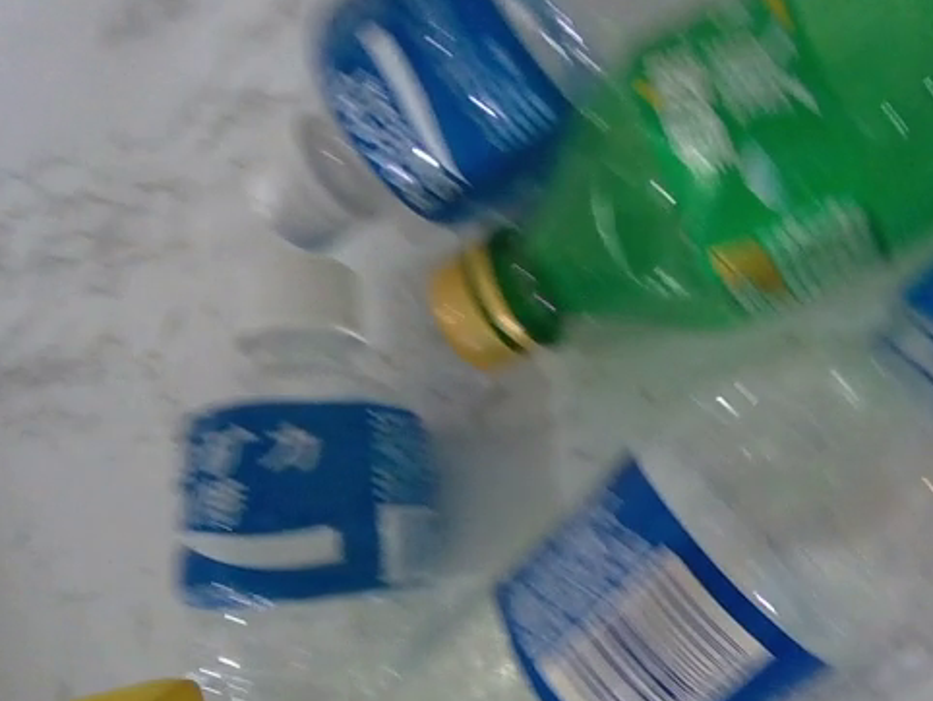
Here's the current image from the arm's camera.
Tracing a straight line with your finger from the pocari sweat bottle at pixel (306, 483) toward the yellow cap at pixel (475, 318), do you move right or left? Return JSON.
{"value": "right"}
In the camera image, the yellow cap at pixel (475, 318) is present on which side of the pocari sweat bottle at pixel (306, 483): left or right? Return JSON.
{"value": "right"}
